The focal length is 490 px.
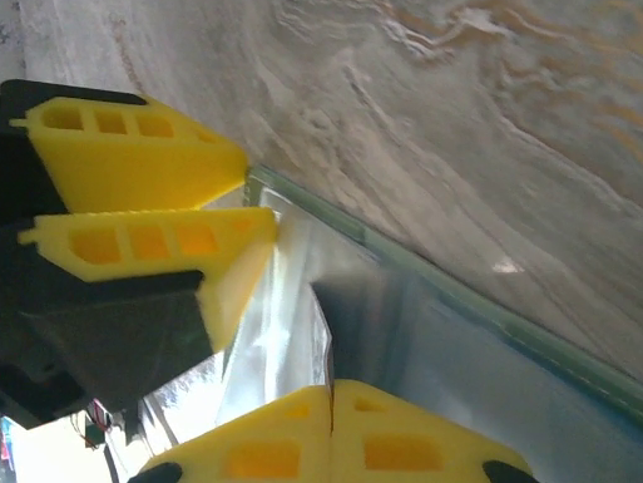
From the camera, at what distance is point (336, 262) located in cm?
13.6

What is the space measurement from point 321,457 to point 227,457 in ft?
0.044

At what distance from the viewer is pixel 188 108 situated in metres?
0.200

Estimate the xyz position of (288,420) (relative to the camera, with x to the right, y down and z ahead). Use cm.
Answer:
(-0.5, 2.8, 7.7)

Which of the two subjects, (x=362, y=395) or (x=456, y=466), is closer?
(x=456, y=466)

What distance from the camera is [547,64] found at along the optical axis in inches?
3.18

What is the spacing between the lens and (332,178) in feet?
0.436

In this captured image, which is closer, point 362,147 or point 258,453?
point 258,453

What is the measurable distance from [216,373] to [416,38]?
175mm

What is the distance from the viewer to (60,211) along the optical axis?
145 millimetres

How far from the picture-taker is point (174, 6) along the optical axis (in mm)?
193

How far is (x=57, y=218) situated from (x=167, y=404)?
8.71 inches

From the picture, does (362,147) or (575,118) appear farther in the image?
(362,147)

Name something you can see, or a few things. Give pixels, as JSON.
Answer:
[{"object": "shiny silvery credit card", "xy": [322, 341]}]

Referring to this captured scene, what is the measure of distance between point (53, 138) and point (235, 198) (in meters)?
0.066

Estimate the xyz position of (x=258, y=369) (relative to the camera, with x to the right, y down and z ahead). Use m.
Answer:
(-0.024, 0.048, 0.187)

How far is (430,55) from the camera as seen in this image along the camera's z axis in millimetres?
100

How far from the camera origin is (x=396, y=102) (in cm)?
10.9
